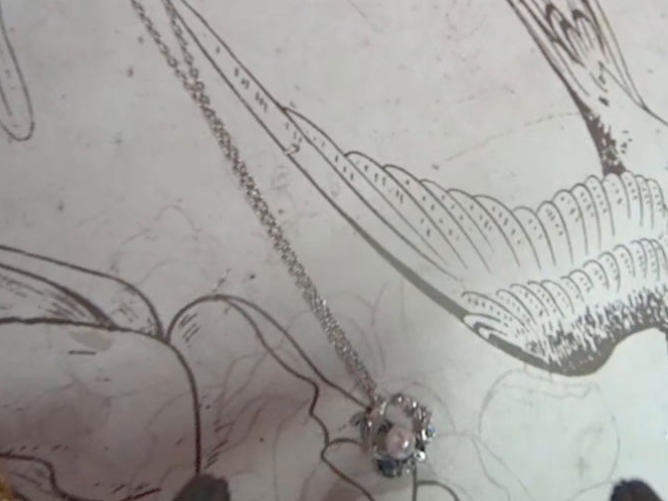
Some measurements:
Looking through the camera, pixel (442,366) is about 144mm away.
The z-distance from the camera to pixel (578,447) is 150mm.
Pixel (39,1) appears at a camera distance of 130mm.
